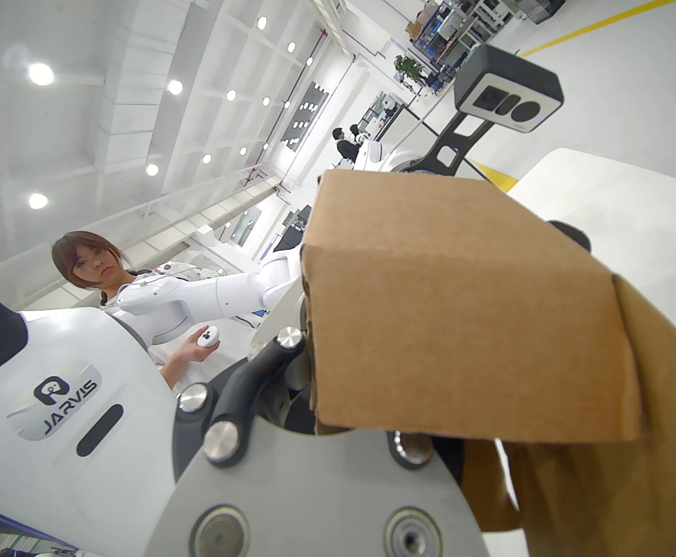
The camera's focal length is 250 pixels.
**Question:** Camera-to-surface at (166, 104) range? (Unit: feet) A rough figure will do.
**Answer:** About 14 ft

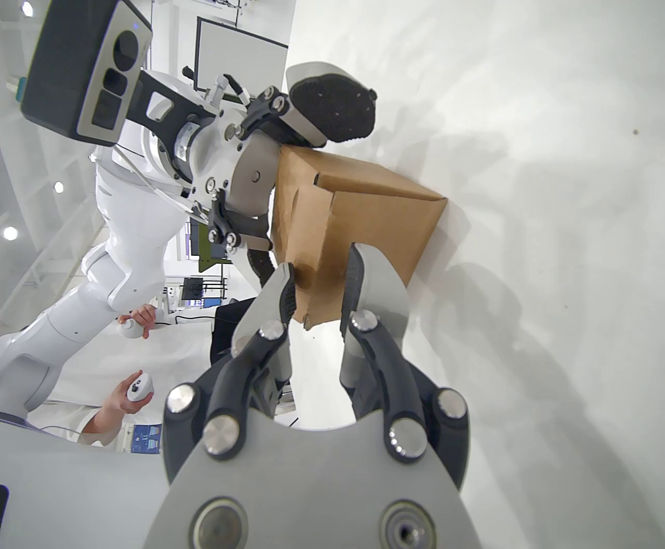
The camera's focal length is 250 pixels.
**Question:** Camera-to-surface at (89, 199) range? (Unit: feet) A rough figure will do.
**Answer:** About 17 ft

